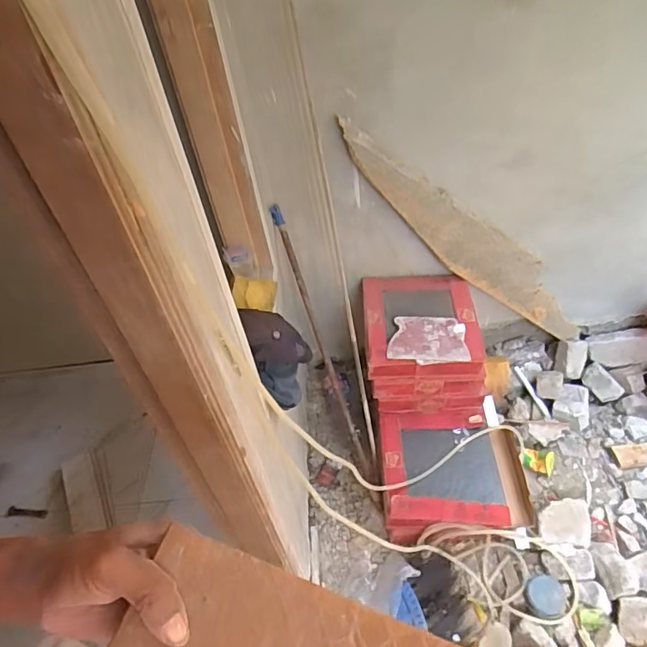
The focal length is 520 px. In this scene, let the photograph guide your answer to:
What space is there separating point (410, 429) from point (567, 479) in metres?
0.486

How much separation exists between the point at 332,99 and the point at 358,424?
2.994 ft

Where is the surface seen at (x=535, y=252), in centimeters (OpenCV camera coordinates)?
(59.1, -19.8, 145.3)

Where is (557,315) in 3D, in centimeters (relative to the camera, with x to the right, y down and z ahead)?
(72.0, -2.4, 160.7)

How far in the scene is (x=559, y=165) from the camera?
4.170ft

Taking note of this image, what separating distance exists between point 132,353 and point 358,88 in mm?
790

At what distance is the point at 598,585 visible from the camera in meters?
1.292

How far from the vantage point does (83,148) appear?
41.9cm

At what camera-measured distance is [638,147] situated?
1234 mm

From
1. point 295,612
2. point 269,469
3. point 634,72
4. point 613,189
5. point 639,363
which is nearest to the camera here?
point 295,612

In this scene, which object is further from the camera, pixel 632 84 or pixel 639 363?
pixel 639 363

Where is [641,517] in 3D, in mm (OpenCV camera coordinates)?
(861, 525, 1412)

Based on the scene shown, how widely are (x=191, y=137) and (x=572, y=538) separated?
133.3cm

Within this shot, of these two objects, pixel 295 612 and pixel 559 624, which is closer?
pixel 295 612

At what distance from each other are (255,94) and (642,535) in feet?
4.868

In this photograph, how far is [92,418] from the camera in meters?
1.756

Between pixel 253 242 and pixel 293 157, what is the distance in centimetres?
25.5

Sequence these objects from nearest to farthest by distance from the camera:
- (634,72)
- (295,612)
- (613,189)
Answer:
(295,612) < (634,72) < (613,189)

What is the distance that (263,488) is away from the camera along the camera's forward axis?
88.9 centimetres

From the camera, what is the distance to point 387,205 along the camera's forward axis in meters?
1.340

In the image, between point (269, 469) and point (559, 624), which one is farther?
point (559, 624)

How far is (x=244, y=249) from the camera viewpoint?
120.3cm

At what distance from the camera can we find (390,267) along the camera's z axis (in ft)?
4.901
